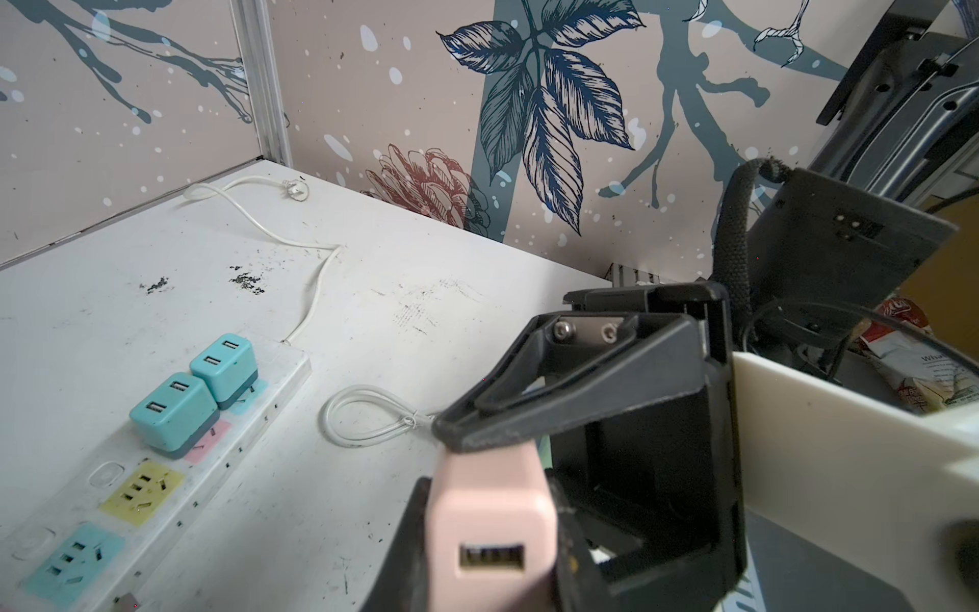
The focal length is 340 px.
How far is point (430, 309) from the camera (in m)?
0.474
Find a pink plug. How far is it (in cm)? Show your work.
Location: (490, 509)
Opposite edges: (424, 526), (557, 526)
Span in the image = 557 - 424 = 133 px
Physical span ≈ 2.5 cm
Depth = focal length × physical span / span in the image = 340 × 2.5 / 133 = 6.4 cm
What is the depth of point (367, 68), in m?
0.578
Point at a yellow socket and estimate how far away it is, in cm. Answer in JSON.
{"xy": [140, 492], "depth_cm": 24.4}
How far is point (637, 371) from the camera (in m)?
0.095
